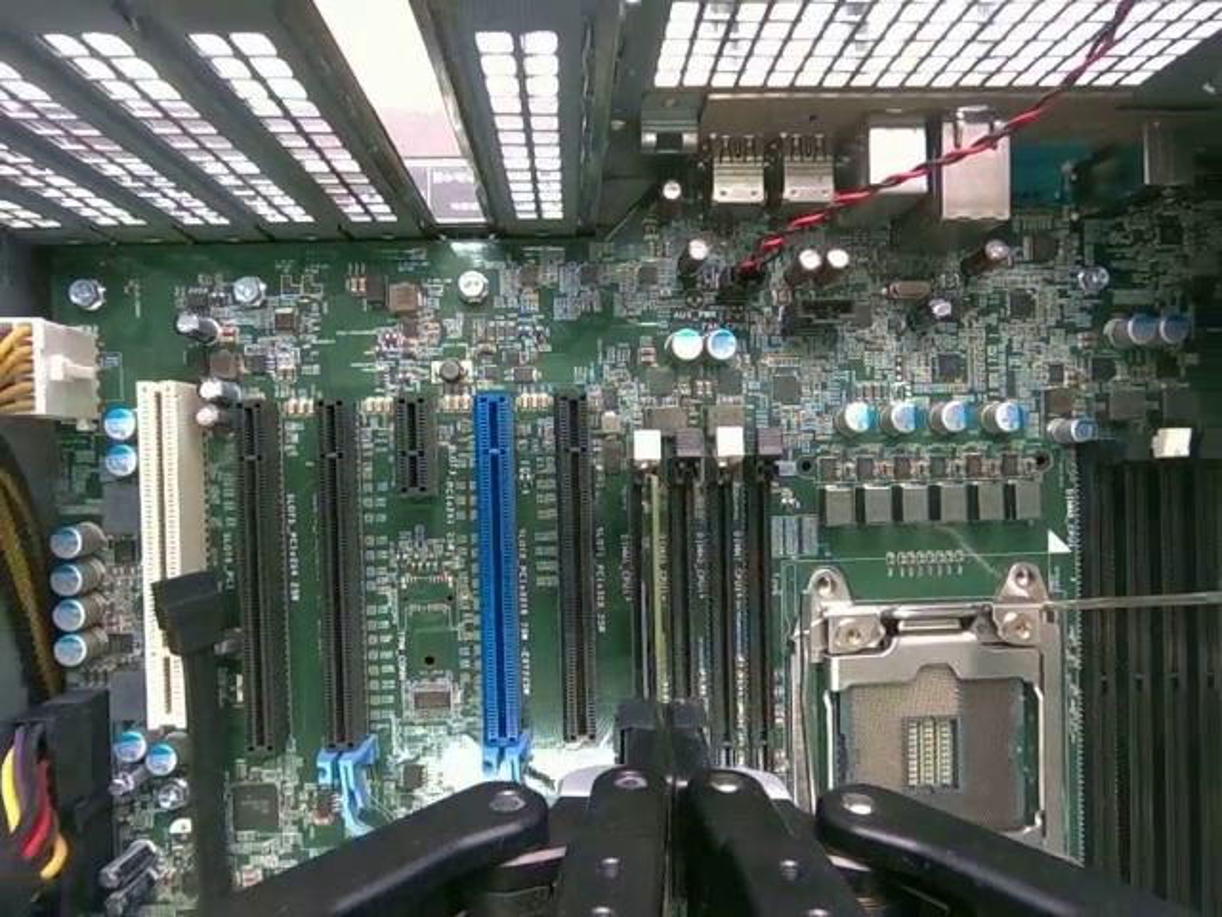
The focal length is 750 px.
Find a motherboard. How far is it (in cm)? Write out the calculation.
Position in the image: (499, 491)
Edges: (76, 583), (1079, 522)
Apparent size = √((1079 - 76)² + (583 - 522)²) = 1005 px
Real size ≈ 26.8 cm
Distance = focal length · real size / apparent size = 750 · 26.8 / 1005 = 20.0 cm
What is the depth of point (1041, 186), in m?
0.202
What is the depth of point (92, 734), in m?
0.187
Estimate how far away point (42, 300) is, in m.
0.194
